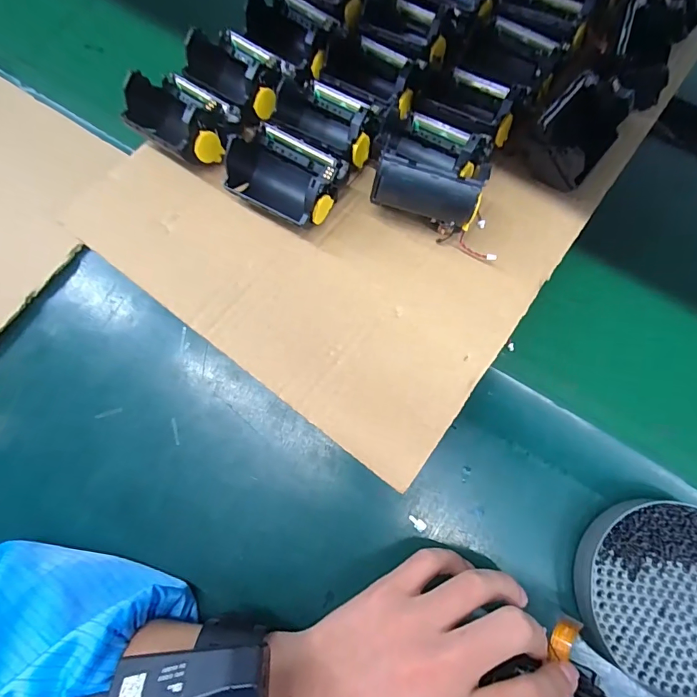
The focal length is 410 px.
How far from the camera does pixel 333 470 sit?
0.292 m

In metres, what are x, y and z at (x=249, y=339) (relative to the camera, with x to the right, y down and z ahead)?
(-0.062, -0.006, 0.258)

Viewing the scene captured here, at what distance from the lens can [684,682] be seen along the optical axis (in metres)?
0.248

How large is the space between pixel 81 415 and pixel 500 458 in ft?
1.007

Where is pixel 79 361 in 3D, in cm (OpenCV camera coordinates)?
(-20.3, 1.0, 31.0)

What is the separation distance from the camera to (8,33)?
15.15 inches

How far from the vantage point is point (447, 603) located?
22.5 cm

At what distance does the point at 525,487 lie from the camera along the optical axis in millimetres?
291

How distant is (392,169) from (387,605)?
0.249m

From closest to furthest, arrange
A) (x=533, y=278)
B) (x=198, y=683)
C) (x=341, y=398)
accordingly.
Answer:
(x=198, y=683) → (x=341, y=398) → (x=533, y=278)

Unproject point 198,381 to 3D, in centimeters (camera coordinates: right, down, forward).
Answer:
(-11.3, 2.5, 30.6)

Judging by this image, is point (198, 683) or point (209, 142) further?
point (209, 142)

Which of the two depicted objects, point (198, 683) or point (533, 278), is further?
point (533, 278)

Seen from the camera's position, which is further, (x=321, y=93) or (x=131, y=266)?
(x=321, y=93)

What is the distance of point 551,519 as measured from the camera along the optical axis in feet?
0.932

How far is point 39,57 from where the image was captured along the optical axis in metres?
0.381

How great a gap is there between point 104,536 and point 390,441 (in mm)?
208

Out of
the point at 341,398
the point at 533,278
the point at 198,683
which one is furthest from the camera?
the point at 533,278

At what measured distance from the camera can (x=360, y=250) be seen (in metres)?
0.281

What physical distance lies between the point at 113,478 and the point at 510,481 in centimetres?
28.2

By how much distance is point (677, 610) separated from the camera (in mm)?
259

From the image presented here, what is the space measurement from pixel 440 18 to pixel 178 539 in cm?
40.5

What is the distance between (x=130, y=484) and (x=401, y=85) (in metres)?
0.334
